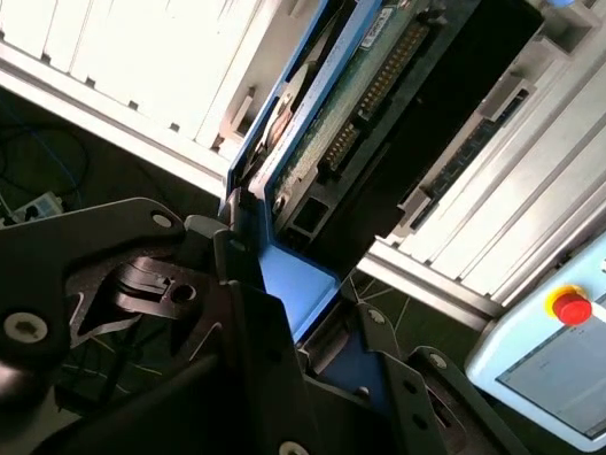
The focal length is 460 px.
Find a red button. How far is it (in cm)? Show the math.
Location: (572, 309)
Edges: (564, 295), (582, 323)
Span in pixels = √((582 - 564)² + (323 - 295)²) = 33 px
Real span ≈ 3.0 cm
Depth = focal length · real span / span in pixels = 460 · 3.0 / 33 = 41.8 cm
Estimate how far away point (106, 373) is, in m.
1.62
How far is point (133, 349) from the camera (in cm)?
145.7
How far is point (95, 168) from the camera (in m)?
1.29
